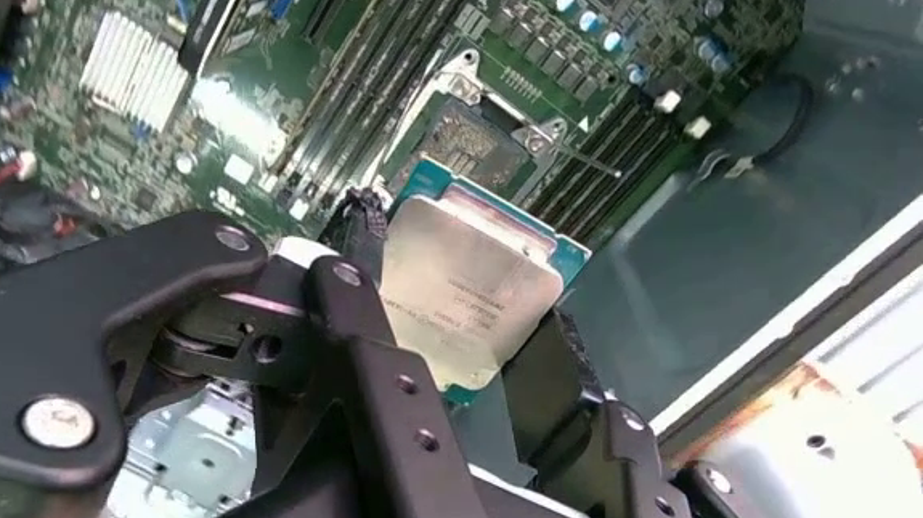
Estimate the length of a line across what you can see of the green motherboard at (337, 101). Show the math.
Real span: about 37.4 cm
Opposite edges: (2, 101), (739, 101)
Span in pixels = 739 - 2 = 737 px
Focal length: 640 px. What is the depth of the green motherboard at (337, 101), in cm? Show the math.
Distance = focal length * real span / span in pixels = 640 * 37.4 / 737 = 32.5 cm
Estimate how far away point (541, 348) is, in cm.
15.0
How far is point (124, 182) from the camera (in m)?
0.349
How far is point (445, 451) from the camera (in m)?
0.082
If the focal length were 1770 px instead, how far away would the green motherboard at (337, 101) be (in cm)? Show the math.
Distance = focal length * real span / span in pixels = 1770 * 37.4 / 737 = 89.8 cm
